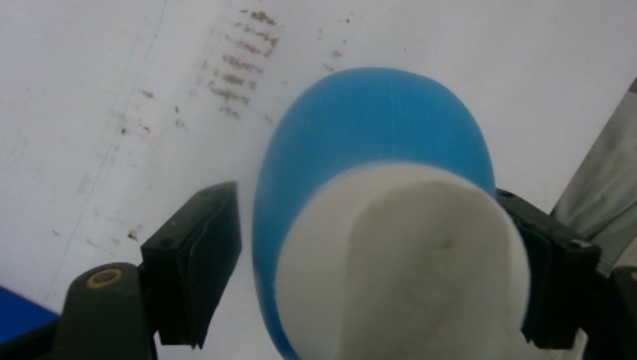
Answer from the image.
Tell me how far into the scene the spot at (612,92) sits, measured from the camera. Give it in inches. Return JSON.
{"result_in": 8.5}
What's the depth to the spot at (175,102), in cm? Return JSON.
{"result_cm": 22.5}
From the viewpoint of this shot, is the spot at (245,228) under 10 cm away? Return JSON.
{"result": false}
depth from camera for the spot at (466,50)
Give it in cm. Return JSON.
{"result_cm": 21.5}
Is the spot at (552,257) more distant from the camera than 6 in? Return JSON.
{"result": false}
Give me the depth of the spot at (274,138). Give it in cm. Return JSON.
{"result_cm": 21.8}
